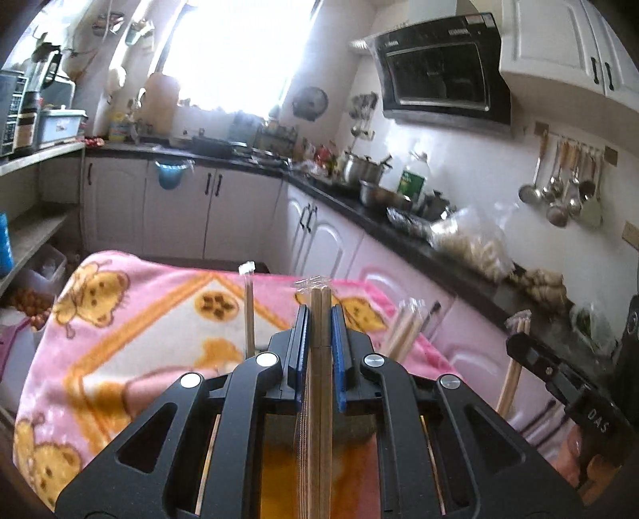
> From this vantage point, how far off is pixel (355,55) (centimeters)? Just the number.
170
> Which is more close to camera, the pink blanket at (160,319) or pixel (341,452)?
pixel (341,452)
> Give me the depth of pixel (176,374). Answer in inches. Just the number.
11
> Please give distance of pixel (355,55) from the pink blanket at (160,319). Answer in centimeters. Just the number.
244
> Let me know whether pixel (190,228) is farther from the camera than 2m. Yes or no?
No
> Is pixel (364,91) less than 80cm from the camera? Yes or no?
No
